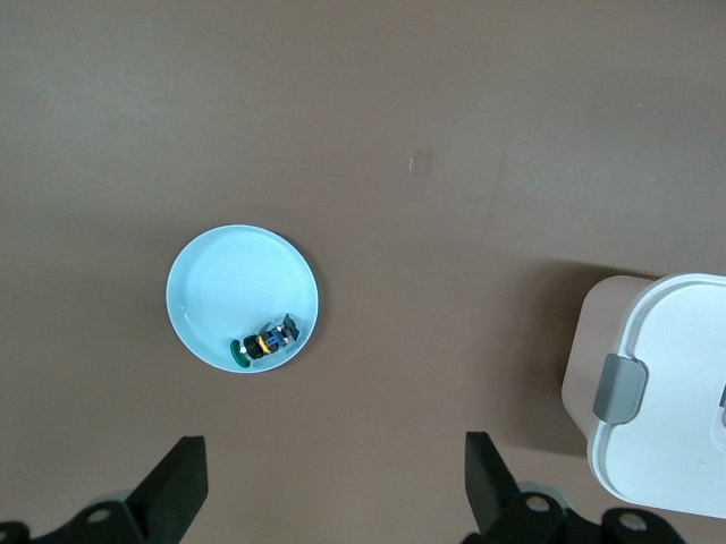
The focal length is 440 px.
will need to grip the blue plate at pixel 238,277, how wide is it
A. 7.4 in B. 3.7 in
A.
